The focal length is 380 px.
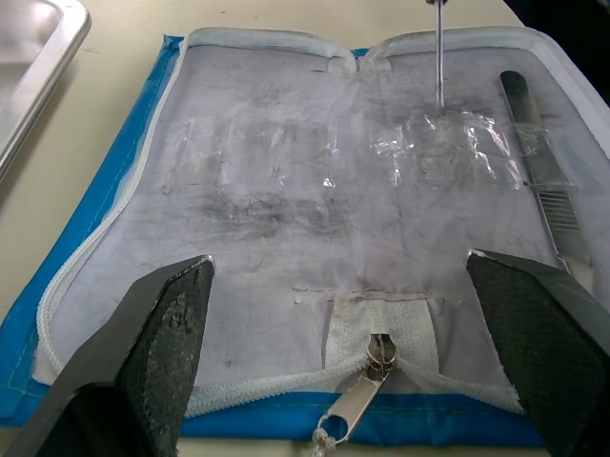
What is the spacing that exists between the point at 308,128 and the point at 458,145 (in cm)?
5.5

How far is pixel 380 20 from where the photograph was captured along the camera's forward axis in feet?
0.690

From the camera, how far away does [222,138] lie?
138mm

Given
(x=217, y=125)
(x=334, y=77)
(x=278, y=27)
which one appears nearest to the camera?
(x=217, y=125)

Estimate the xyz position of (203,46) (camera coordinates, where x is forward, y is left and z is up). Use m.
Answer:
(0.180, 0.049, 0.087)

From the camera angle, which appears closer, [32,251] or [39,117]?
[32,251]

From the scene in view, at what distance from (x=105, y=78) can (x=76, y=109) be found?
0.99 inches

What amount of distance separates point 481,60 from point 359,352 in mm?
150

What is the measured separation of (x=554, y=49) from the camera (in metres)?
0.164

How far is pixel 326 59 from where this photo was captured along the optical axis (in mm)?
173

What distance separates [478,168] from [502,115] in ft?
0.111

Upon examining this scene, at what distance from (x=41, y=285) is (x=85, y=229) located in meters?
0.020

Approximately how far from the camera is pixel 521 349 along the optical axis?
76 millimetres

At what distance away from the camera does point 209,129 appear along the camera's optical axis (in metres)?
0.141

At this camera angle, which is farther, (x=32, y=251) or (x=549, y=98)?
(x=549, y=98)

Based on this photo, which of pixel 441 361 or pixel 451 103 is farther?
pixel 451 103

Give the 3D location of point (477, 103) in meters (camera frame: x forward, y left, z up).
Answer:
(0.150, -0.069, 0.050)

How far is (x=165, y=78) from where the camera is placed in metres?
0.164

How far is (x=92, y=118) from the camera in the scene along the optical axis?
155 millimetres

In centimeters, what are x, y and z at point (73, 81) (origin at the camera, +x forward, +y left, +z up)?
(17.2, 10.7, 6.8)

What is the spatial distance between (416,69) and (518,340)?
5.12 inches

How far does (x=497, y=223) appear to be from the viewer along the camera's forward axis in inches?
4.46

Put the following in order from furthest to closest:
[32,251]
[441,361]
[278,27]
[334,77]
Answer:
[278,27] → [334,77] → [32,251] → [441,361]
